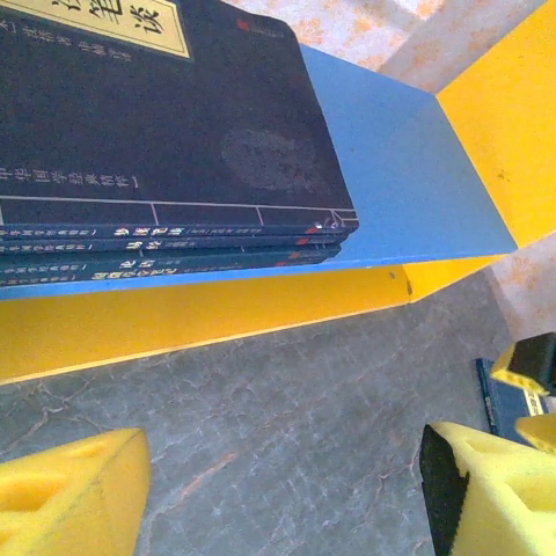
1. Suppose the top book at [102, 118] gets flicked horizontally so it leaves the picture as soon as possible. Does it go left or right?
left
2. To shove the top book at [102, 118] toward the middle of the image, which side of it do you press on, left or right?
left
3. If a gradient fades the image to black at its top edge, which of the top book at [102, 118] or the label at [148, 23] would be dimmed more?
the label
